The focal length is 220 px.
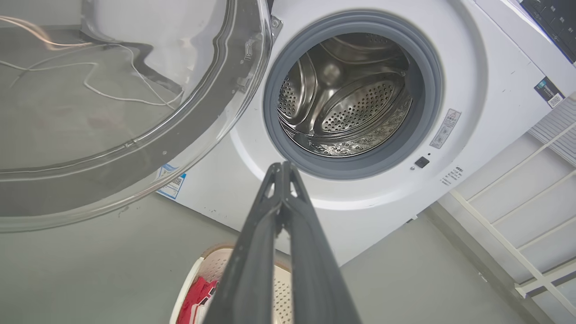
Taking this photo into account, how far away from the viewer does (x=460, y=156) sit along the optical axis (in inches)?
17.66

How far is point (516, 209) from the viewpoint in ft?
4.703

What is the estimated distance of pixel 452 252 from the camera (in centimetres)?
135.7

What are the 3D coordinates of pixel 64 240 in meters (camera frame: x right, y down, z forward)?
(-0.468, 0.179, 0.439)

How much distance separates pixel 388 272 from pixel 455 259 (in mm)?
742

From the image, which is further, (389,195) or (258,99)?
(389,195)

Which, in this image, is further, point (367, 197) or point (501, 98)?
point (367, 197)

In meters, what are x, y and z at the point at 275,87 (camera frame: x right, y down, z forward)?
(-0.023, -0.133, 0.435)

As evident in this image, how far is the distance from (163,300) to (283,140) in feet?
1.411

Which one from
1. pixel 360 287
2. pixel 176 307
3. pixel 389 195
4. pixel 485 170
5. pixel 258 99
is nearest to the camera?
pixel 176 307

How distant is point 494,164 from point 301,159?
67.36 inches

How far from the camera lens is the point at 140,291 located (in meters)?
0.448

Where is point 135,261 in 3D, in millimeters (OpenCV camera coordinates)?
(-339, 238, 483)

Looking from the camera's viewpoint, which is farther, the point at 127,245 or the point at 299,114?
the point at 299,114

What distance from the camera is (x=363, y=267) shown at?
2.809ft

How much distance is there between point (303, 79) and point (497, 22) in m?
0.531

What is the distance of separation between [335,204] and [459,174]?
284 millimetres

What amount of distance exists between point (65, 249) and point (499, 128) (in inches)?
35.51

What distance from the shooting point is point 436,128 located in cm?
44.2

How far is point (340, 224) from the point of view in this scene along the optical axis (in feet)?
1.909

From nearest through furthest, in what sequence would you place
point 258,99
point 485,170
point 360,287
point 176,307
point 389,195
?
point 176,307, point 258,99, point 389,195, point 360,287, point 485,170

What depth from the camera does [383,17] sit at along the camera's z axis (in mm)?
358

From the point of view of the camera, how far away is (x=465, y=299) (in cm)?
106.1
